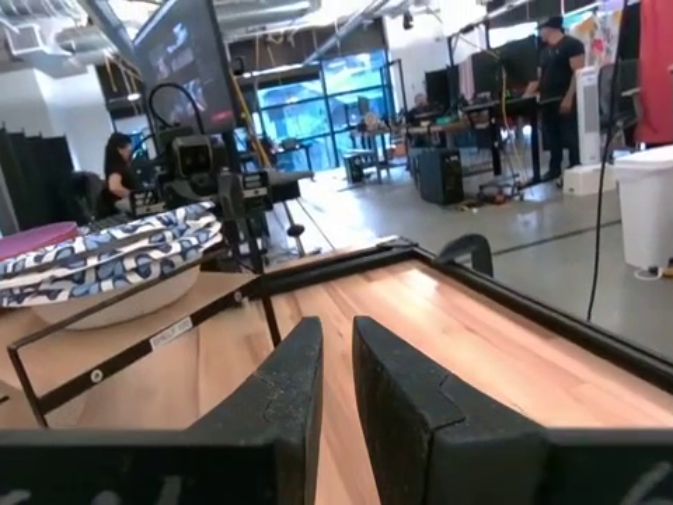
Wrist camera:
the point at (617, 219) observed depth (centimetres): 362
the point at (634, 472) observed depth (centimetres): 4
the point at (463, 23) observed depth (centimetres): 552
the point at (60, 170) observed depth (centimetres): 494
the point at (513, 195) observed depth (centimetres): 476
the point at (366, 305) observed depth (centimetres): 67
